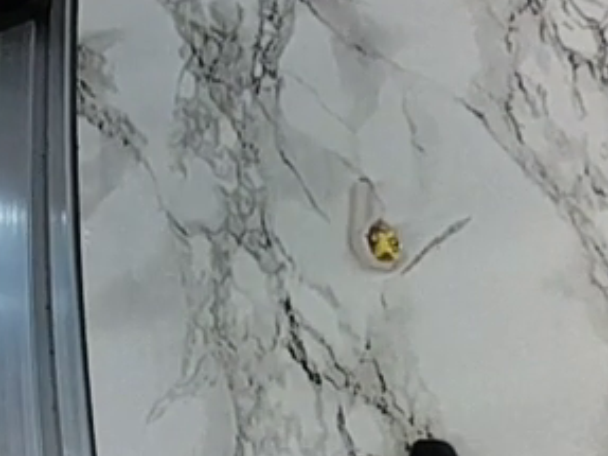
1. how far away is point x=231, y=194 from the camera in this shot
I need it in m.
Around 0.255 m.
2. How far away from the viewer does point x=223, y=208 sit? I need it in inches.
Around 10.0 in.
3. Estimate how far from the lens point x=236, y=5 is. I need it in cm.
Around 29.3 cm.
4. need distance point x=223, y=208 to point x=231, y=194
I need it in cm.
Around 0.6 cm.
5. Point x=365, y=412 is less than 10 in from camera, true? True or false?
True.
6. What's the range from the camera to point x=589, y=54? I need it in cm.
Around 25.0 cm.
